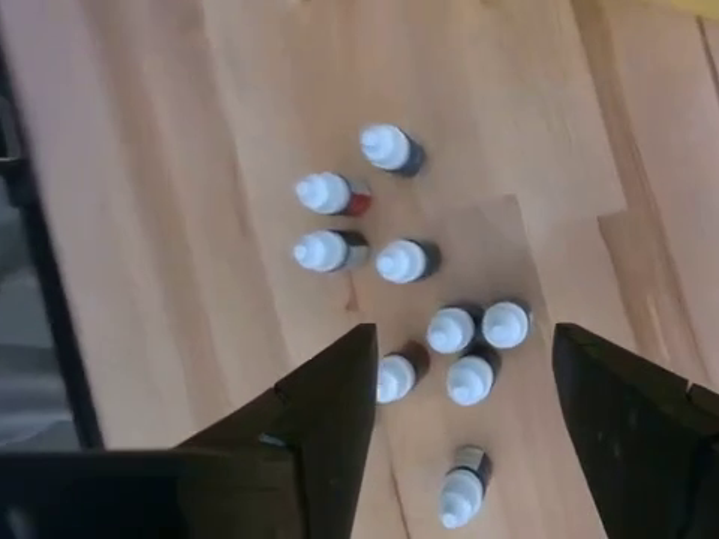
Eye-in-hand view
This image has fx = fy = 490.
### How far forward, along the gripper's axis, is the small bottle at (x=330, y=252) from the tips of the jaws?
~98 millimetres

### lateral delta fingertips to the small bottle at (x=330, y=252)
52 millimetres left

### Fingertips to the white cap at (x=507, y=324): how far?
~77 millimetres

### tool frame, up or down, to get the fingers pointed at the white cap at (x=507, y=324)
down

